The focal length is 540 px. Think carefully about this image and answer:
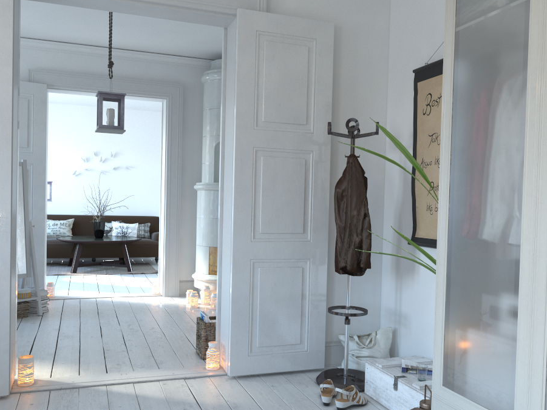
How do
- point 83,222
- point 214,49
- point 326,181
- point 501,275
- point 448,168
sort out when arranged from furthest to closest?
point 83,222 > point 214,49 > point 501,275 > point 326,181 > point 448,168

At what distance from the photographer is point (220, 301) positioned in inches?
148

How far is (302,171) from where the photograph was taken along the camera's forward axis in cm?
356

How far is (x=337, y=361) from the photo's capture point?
12.3 ft

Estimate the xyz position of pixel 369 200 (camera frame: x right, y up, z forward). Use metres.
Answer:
(0.68, 0.03, 3.82)

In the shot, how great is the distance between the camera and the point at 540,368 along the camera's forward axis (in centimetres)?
160

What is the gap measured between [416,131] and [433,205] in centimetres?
51

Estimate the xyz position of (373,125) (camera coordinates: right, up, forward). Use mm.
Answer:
(710, 565, 3828)

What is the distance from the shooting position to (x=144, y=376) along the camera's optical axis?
339 cm

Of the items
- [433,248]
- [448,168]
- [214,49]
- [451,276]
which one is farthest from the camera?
[214,49]

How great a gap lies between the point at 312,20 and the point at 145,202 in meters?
7.21

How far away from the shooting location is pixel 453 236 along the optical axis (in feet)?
14.9

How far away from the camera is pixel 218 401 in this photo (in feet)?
9.93

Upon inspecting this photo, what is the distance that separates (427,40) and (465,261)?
1.89 metres

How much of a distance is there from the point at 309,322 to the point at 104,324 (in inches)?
86.7

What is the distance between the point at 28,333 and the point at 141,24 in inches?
118

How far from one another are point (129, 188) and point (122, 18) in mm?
5368

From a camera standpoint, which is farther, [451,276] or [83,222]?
[83,222]

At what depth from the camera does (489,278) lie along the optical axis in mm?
4208

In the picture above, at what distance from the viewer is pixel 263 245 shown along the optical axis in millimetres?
3471

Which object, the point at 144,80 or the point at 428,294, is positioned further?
the point at 144,80

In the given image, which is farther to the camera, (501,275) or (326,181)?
(501,275)

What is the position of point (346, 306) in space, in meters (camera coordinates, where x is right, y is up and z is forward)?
(0.47, -0.65, 3.40)
